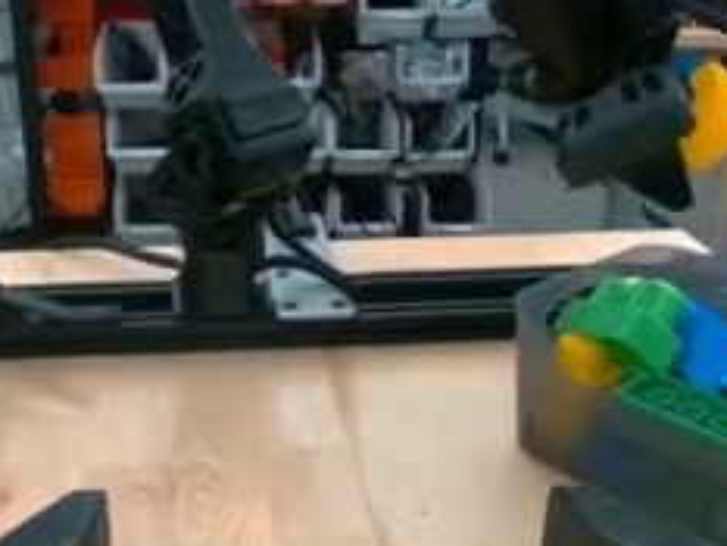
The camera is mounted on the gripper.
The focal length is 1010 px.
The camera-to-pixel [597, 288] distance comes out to 55.7 centimeters.
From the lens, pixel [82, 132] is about 255.7 centimeters away.
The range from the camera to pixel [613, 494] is 50.2 centimeters.
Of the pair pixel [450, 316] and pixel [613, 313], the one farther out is pixel [450, 316].
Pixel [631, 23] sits 47.3 centimeters from the camera.
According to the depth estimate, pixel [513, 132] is 420.2 centimeters from the camera.
